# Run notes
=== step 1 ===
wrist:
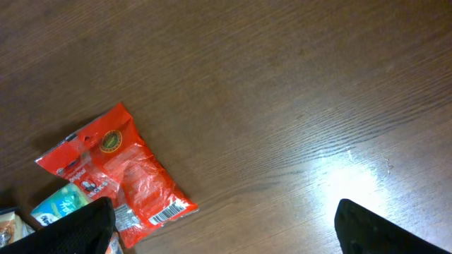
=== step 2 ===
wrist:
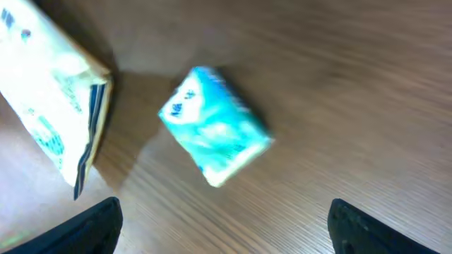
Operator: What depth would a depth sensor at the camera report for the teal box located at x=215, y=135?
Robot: 16.9 cm
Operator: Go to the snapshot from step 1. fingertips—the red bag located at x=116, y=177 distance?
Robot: 21.8 cm
